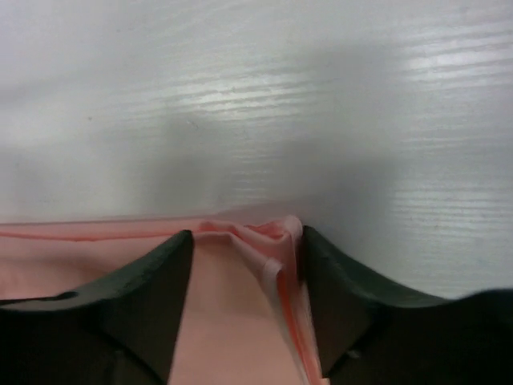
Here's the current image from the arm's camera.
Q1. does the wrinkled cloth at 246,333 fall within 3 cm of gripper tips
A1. No

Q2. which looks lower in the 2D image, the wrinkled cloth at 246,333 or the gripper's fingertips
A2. The wrinkled cloth at 246,333

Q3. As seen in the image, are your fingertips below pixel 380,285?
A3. No

